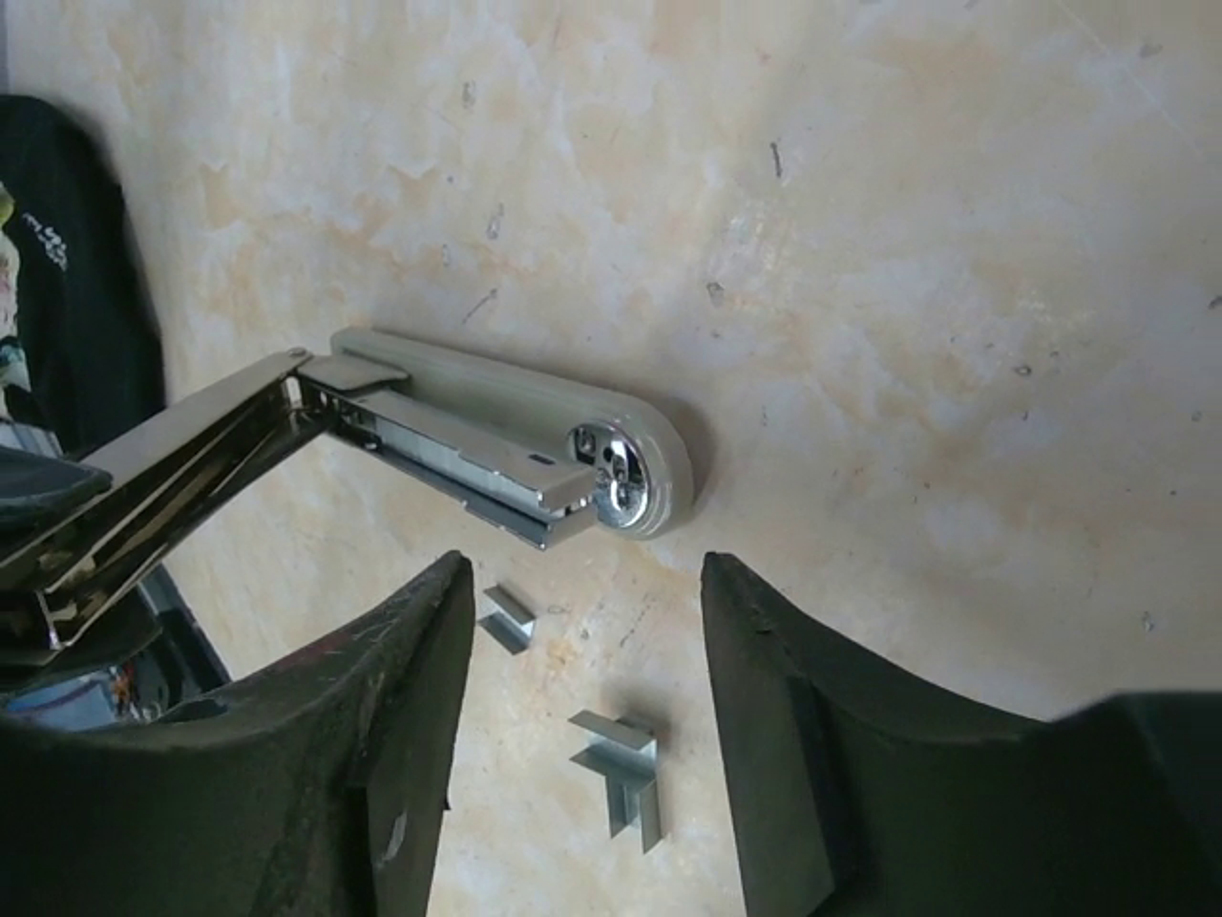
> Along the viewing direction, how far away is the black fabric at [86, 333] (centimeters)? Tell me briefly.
Its depth is about 42.2 cm.
